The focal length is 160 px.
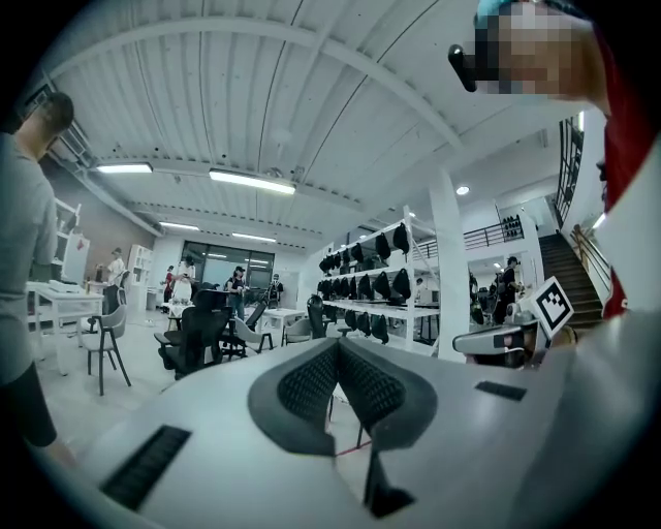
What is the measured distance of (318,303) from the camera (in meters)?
1.859

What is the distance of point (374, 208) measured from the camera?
2486 millimetres

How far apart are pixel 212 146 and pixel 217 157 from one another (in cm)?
21.2

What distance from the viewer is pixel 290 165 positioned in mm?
1916

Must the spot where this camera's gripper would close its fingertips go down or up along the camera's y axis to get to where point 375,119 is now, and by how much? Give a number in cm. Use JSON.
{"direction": "up", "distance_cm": 149.5}

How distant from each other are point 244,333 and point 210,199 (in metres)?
2.790

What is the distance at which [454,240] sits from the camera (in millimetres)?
1225

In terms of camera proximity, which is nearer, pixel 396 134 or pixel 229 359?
pixel 396 134

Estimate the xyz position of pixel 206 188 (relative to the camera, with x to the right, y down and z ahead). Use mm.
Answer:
(-2320, -1355, 2243)

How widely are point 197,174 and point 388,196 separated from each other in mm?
2838

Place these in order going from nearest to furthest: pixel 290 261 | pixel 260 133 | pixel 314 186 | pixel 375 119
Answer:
1. pixel 375 119
2. pixel 260 133
3. pixel 314 186
4. pixel 290 261

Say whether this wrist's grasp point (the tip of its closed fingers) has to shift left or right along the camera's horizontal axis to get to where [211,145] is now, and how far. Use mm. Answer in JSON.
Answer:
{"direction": "left", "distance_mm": 1543}

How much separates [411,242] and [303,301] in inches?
171.27

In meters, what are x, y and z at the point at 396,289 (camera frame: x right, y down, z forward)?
(0.514, 0.224, 1.191)

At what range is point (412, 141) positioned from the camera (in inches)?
54.77

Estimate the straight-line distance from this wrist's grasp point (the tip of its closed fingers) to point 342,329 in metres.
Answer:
1.856

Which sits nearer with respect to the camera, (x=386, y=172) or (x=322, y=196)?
(x=386, y=172)

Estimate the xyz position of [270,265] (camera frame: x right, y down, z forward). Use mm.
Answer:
(-2023, 96, 4864)

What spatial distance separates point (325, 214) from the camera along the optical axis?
3.280m

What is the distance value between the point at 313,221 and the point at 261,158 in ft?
6.605

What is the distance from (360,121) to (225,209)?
3214mm

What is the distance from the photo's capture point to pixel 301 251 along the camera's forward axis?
5.261 metres

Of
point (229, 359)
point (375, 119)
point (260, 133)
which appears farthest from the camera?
point (229, 359)

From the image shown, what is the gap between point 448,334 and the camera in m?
1.126

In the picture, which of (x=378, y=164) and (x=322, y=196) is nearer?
(x=378, y=164)

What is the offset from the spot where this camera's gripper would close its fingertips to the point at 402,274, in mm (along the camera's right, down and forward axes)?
(556, 45, 1079)

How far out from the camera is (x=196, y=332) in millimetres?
928
